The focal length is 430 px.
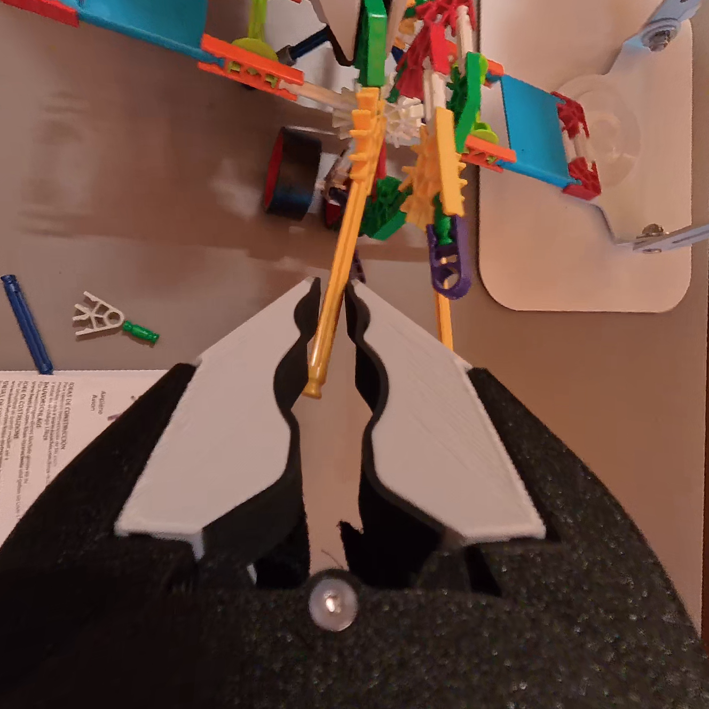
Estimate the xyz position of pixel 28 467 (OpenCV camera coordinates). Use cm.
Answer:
(-15.4, 5.2, 19.9)

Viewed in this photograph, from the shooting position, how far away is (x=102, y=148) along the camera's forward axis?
21.2cm

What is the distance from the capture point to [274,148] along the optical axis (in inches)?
9.02

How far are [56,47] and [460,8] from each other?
19.9 cm

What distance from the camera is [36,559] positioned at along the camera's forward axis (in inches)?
2.33

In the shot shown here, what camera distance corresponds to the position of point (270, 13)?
230 millimetres

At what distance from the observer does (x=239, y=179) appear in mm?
232

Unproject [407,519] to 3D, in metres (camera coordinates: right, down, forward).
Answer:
(0.008, 0.026, 0.072)

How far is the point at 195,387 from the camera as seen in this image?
8.8 centimetres

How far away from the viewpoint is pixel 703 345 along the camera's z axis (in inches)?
12.94

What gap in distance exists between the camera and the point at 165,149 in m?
0.22

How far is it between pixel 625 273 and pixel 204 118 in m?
0.29

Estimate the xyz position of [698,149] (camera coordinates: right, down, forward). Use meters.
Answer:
(0.250, -0.152, 0.317)

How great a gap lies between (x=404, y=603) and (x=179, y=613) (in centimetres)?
2.6

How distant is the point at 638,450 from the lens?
0.32m
